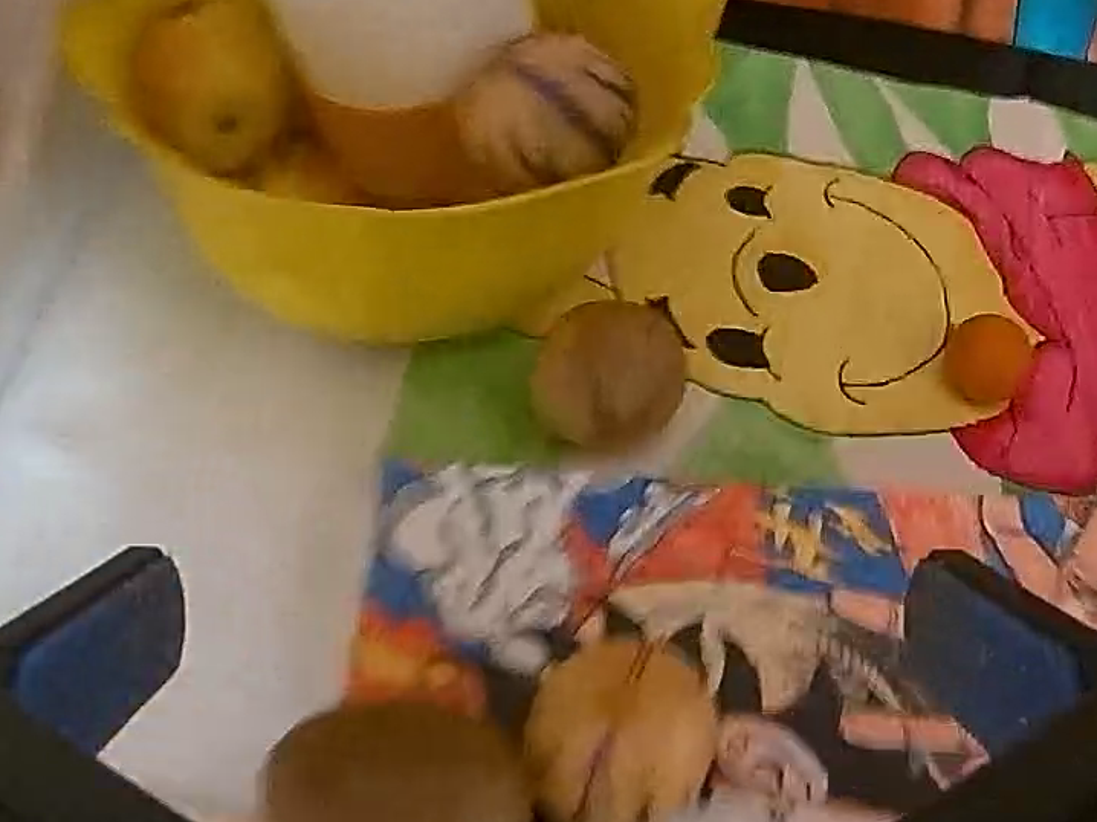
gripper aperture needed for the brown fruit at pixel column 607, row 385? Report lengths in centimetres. 5 centimetres
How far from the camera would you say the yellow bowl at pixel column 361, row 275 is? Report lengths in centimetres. 33 centimetres
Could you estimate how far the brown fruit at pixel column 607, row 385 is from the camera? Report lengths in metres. 0.34 metres
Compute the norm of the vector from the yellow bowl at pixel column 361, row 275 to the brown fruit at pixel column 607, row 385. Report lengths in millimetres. 80 millimetres
